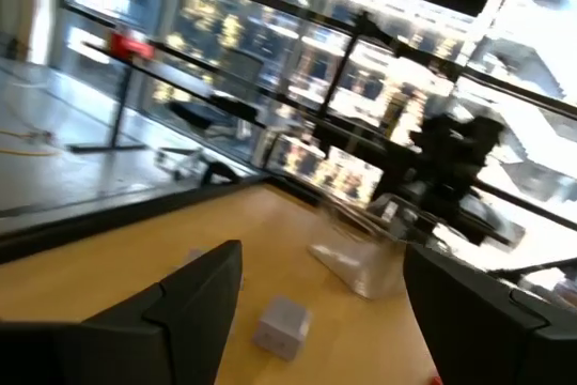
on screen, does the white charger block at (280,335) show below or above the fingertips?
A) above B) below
B
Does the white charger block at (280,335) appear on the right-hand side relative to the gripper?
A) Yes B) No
B
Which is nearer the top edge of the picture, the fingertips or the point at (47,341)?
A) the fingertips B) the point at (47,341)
A
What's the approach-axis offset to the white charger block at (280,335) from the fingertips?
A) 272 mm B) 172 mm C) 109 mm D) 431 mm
B
